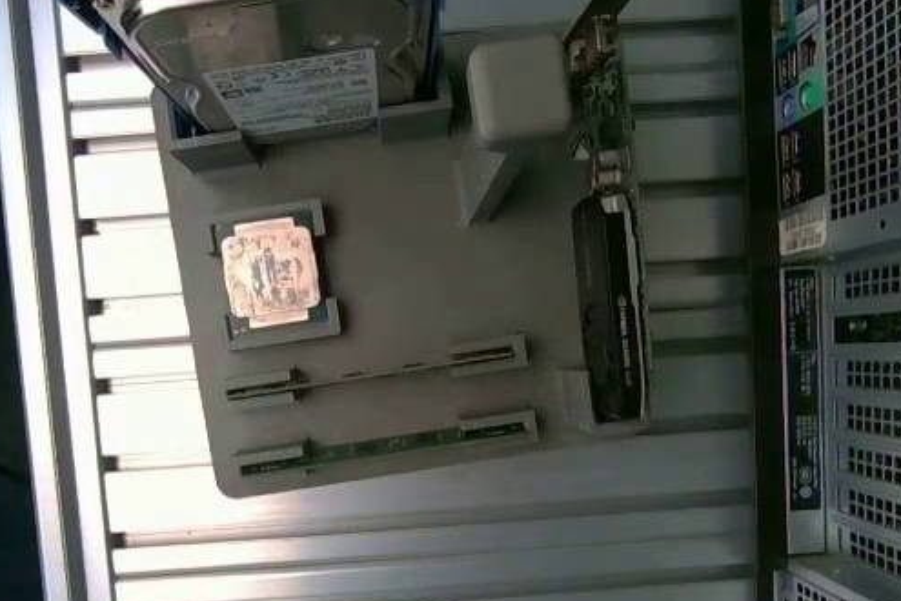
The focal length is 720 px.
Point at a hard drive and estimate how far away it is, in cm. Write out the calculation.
Location: (277, 51)
Opposite edges: (128, 50), (430, 50)
Size in the image = 430 − 128 = 302 px
Real size ≈ 10.8 cm
Distance from the camera = focal length × real size / size in the image = 720 × 10.8 / 302 = 25.7 cm
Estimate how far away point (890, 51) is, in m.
0.261
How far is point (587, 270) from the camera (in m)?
0.309
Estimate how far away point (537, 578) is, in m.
0.371
